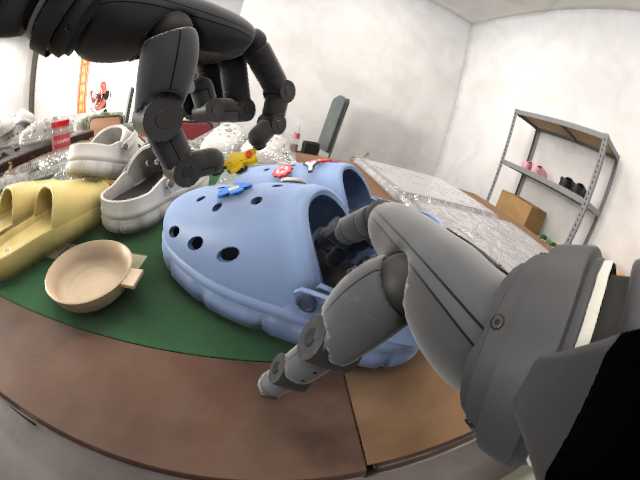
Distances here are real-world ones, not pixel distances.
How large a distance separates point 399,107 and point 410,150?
1.950 feet

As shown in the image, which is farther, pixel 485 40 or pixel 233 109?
pixel 485 40

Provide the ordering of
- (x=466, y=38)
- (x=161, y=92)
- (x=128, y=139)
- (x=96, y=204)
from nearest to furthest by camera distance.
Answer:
(x=161, y=92) → (x=96, y=204) → (x=128, y=139) → (x=466, y=38)

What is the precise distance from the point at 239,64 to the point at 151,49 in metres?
0.07

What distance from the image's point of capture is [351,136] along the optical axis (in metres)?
2.86

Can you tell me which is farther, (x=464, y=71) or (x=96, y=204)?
(x=464, y=71)

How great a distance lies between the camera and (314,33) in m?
2.16

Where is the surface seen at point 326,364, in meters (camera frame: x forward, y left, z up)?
(0.100, -0.003, -0.054)

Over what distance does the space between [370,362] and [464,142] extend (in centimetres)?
330.2

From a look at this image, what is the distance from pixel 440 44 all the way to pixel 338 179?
3532mm

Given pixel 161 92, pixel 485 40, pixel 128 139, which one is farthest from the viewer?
pixel 485 40

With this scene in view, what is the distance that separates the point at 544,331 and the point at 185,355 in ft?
0.67

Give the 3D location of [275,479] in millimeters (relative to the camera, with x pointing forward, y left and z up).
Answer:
(98, 26, -139)

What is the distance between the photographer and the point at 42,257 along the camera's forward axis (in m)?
0.17

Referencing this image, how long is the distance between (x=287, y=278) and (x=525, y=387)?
15.0 cm

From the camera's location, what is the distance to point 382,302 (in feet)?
0.27

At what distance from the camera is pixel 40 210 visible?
0.20 metres

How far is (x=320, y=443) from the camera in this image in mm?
125

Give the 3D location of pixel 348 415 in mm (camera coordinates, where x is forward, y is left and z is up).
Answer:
(146, -20, -123)

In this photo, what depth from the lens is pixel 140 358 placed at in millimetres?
142

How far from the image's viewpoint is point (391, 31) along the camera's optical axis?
2.21m

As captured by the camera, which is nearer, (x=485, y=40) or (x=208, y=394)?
(x=208, y=394)

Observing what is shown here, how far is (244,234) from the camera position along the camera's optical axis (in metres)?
0.17
